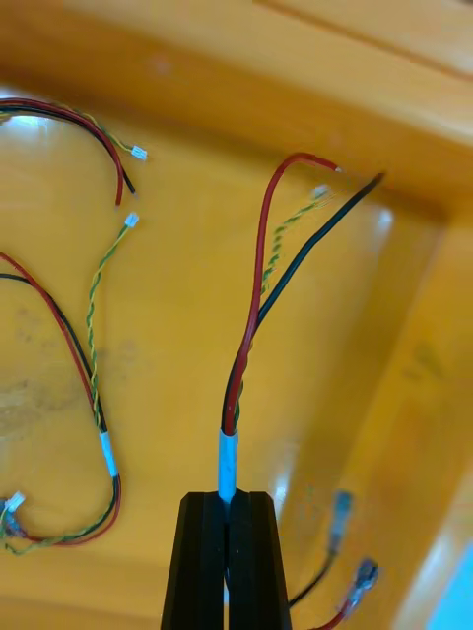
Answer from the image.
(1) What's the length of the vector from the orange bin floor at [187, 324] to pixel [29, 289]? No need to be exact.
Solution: Approximately 7 centimetres.
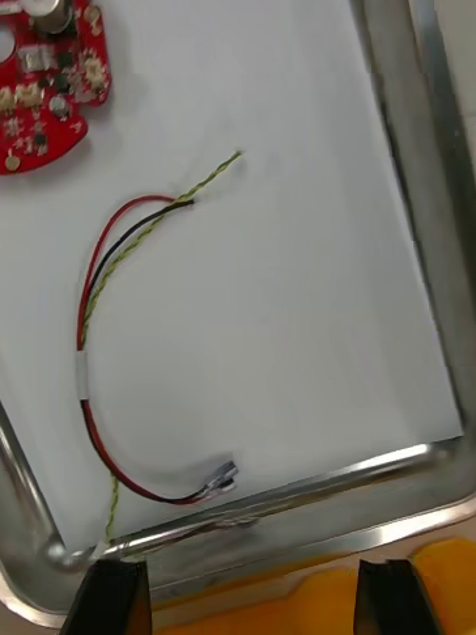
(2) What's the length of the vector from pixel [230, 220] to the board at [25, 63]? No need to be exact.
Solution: Approximately 10 centimetres.
